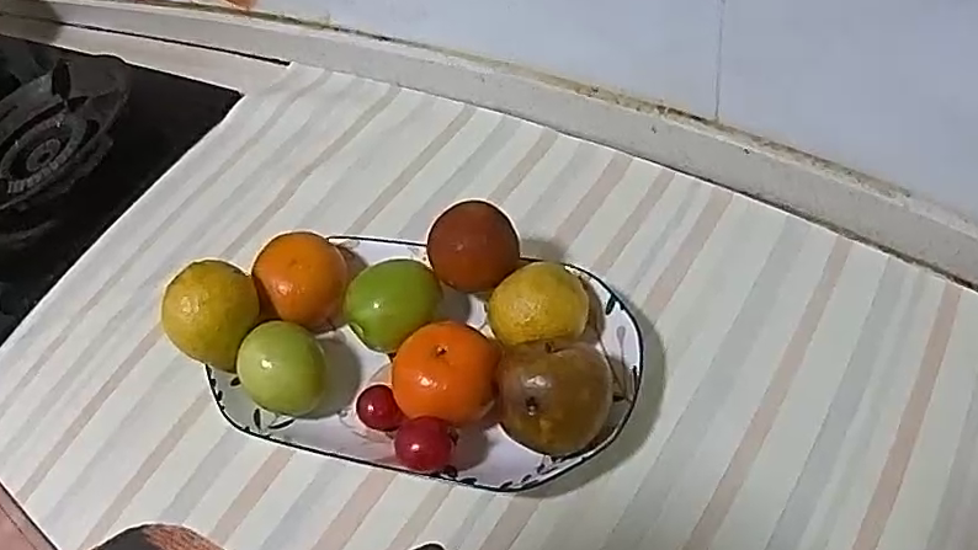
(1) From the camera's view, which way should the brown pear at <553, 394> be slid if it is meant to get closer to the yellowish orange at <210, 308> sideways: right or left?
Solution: Left.
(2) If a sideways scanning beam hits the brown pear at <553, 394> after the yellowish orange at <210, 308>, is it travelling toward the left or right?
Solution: Right.
